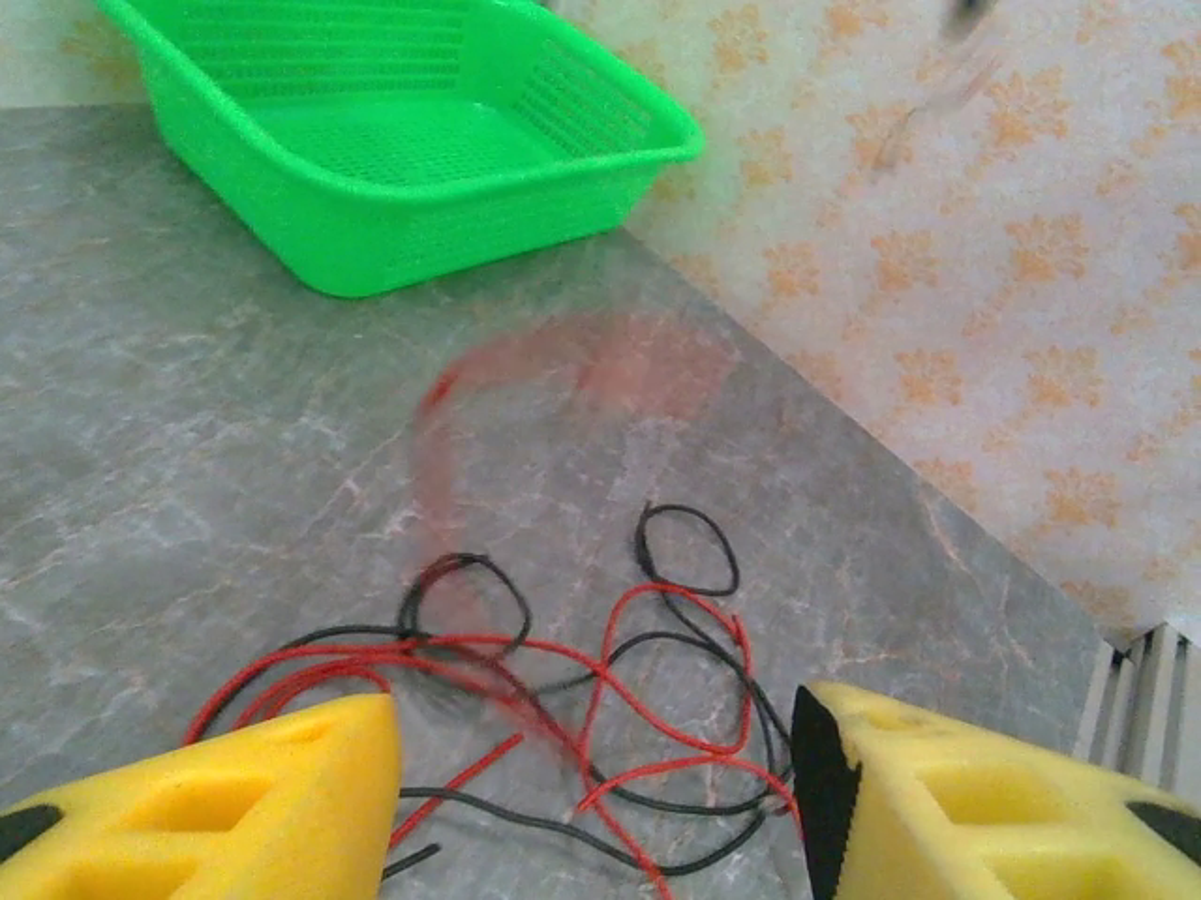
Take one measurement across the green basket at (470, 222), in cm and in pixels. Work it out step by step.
Actual size ≈ 35.9 cm
Edges: (171, 149), (702, 149)
Apparent size = 702 - 171 = 531 px
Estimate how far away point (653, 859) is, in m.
0.29
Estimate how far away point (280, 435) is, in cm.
36.0
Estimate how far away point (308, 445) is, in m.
0.36
